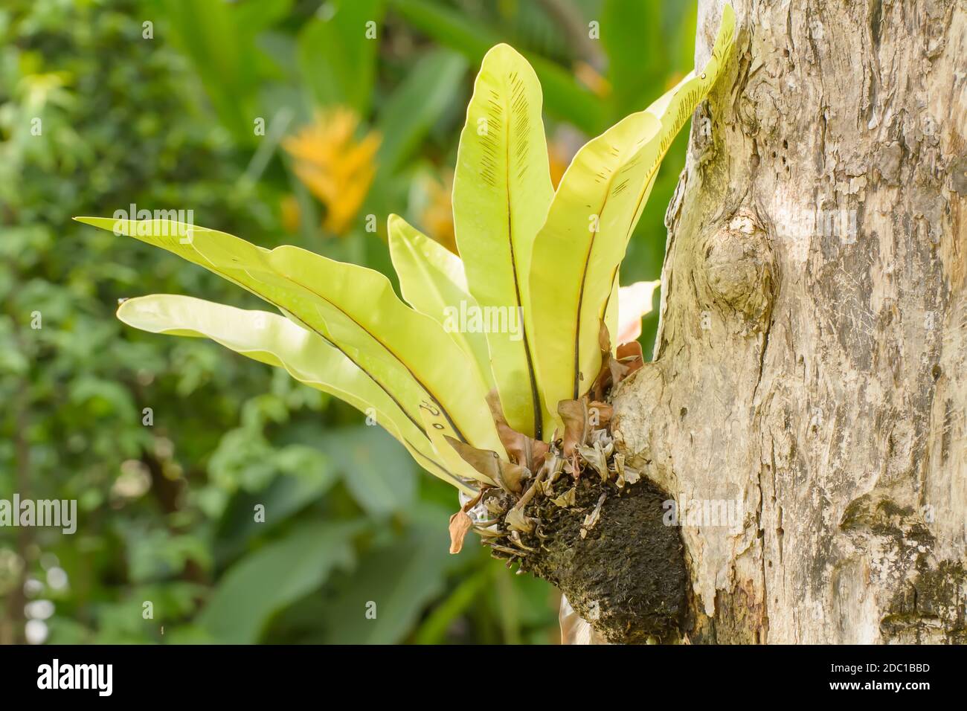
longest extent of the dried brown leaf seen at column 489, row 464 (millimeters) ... 68
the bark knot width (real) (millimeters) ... 50
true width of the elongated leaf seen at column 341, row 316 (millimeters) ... 61
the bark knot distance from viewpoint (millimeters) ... 931
